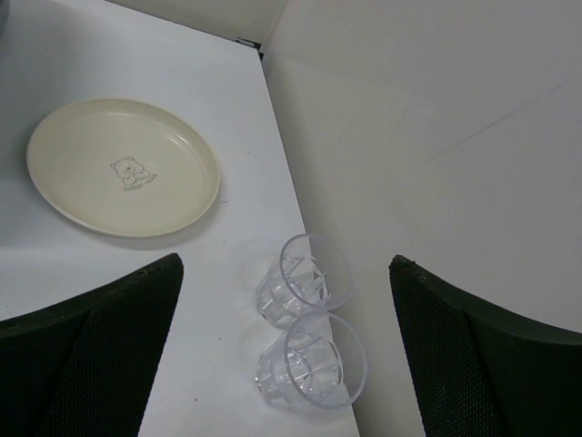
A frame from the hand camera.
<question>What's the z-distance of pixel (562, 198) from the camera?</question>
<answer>Seen from the camera, pixel (562, 198) lies at a depth of 250 millimetres.</answer>
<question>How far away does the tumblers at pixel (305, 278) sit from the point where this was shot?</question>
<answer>Along the camera's viewing axis, the tumblers at pixel (305, 278) is 451 millimetres out.</answer>
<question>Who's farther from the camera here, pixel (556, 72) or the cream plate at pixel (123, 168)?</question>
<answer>Of pixel (556, 72) and the cream plate at pixel (123, 168), the one farther from the camera is the cream plate at pixel (123, 168).</answer>
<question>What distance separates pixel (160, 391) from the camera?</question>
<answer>Along the camera's viewing axis, pixel (160, 391) is 316 millimetres out.</answer>
